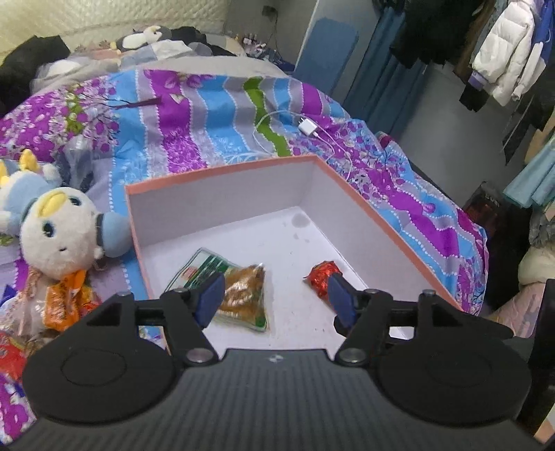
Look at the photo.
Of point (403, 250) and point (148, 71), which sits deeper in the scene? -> point (148, 71)
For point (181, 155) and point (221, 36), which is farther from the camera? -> point (221, 36)
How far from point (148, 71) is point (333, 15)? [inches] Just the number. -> 63.9
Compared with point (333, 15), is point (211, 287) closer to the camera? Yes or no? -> yes
